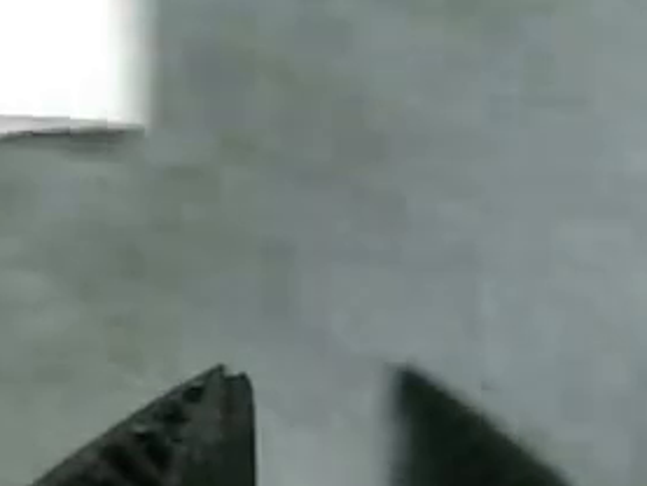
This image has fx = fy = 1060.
**I'd like the distance from the camera to the spot at pixel (624, 246). [inches] A rough figure will do. Digits only.**
11

**In three-dimensional space, how far apart are the spot at pixel (103, 398) and the spot at pixel (307, 297) (inches)? A rough figure will do. Digits only.**
2

**Find the distance between the spot at pixel (346, 344) and the camera. [inches] A rough figure will do. Digits only.**
11

**How far is the spot at pixel (365, 440) to the spot at pixel (127, 269) (inches)? A rough figure will do. Digits only.**
3

**In this picture, how far from the camera is the spot at pixel (433, 54) (inches)? A rough figure will do. Digits only.**
10

**How far is the spot at pixel (624, 246) away from the spot at pixel (433, 54) (inches)? A rough figure will do. Digits only.**
3

**Is the spot at pixel (103, 398) more than 8.1 in from where the picture was taken? True or false?**
true

